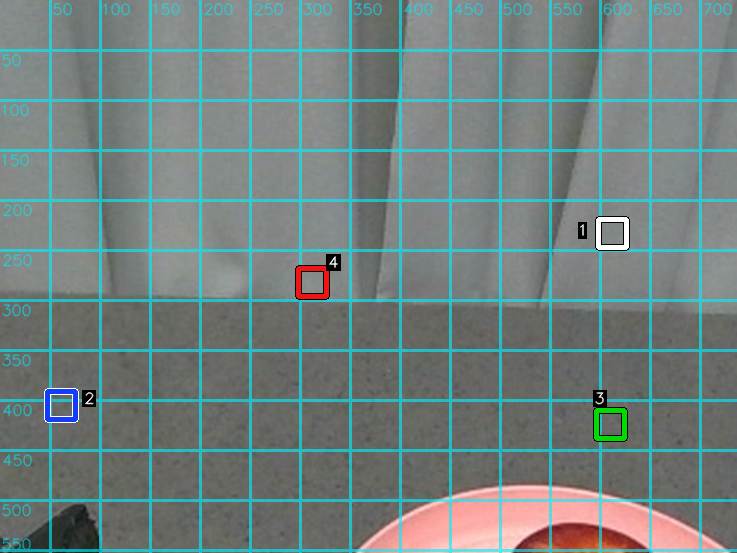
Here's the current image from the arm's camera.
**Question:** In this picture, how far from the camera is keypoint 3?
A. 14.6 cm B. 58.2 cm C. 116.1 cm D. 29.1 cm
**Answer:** B. 58.2 cm

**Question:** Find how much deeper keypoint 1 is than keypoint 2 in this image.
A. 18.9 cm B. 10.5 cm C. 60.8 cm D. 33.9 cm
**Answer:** B. 10.5 cm

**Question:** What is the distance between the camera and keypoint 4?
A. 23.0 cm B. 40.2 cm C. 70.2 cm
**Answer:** C. 70.2 cm

